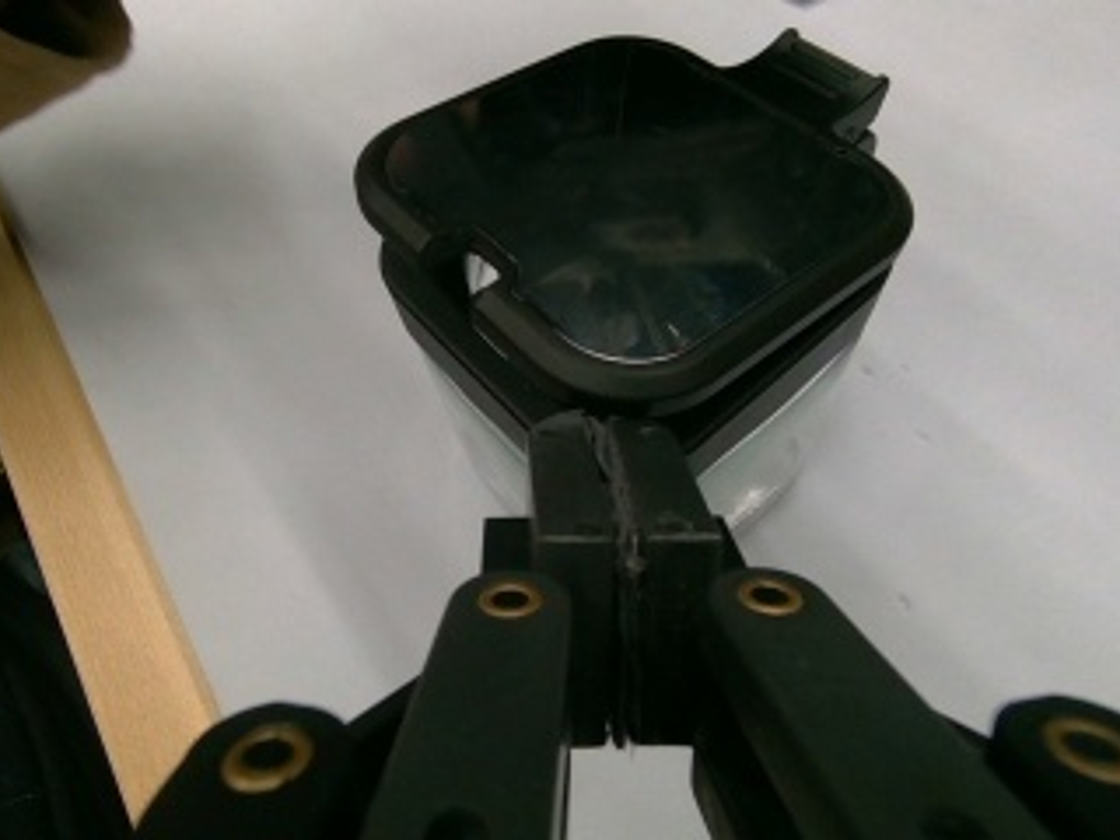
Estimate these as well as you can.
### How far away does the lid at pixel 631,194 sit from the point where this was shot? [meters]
approximately 0.128 m

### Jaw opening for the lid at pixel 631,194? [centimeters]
approximately 8.0 cm

